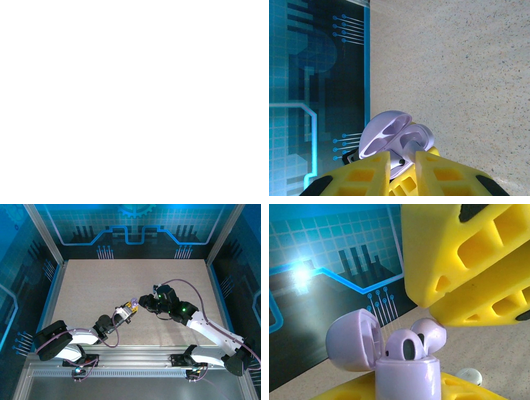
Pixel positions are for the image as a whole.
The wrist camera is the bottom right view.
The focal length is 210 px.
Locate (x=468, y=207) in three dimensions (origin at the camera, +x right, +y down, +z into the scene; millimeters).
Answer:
(18, -24, 52)

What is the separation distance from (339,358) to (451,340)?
51.6 centimetres

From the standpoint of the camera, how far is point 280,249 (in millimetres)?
547

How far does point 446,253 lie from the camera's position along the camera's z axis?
6.0cm

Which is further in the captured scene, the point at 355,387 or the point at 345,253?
the point at 345,253

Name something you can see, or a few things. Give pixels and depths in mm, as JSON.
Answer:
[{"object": "charging case", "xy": [408, 393], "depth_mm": 53}]

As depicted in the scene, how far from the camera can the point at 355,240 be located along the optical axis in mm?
689

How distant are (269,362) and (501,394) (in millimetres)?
543

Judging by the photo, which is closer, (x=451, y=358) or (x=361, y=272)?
(x=451, y=358)

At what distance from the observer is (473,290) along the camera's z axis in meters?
0.085

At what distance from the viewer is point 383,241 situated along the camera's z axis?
76.1 cm

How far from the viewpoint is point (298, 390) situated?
50.4cm

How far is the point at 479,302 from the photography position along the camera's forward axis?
0.264 feet

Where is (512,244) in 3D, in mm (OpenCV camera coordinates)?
(34, -17, 61)

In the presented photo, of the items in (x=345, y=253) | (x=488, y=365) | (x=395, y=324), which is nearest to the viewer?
(x=488, y=365)

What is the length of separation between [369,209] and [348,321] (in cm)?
73.7

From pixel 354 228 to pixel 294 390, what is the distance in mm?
503

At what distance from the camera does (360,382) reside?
0.073 meters
